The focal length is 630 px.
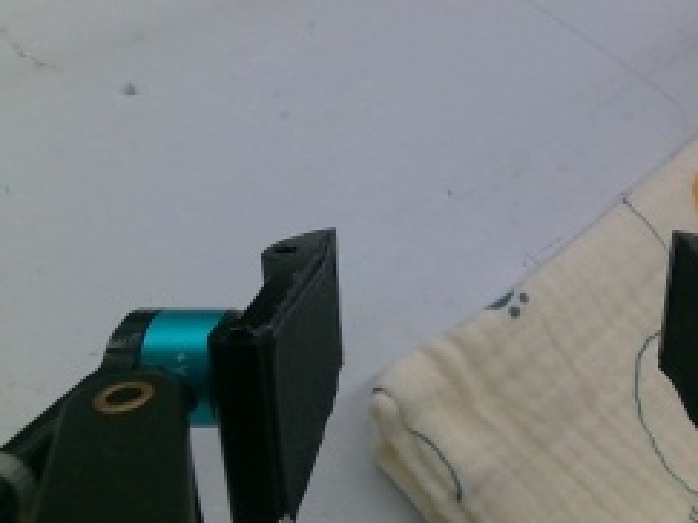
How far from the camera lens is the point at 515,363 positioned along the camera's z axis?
0.184 metres

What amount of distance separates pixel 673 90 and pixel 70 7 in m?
0.268

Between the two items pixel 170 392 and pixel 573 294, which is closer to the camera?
pixel 170 392

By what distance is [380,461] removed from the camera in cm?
16.5

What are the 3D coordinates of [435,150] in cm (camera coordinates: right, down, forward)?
(3.4, -4.3, 23.9)

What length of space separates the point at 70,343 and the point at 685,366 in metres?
0.159

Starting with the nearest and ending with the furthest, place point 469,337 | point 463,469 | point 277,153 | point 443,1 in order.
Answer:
point 463,469 < point 469,337 < point 277,153 < point 443,1

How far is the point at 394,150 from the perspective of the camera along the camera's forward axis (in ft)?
0.779

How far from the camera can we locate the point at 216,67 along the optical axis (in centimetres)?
26.0

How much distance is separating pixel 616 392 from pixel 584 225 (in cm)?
6.7

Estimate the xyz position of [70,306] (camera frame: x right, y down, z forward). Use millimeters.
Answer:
(-78, 13, 192)

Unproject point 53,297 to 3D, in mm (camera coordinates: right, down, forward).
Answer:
(-84, 10, 193)

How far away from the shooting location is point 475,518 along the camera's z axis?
157mm

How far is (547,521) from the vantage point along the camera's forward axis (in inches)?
6.22

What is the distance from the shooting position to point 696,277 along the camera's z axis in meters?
0.087

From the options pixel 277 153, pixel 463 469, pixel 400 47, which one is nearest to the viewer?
pixel 463 469

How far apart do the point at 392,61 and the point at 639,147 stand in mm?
112

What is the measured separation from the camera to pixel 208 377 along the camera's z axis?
7.7 centimetres

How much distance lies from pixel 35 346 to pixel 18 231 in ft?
0.140

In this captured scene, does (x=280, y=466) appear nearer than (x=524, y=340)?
Yes

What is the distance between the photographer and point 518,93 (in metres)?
0.263

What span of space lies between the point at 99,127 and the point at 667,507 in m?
0.222

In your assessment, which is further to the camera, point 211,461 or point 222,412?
point 211,461
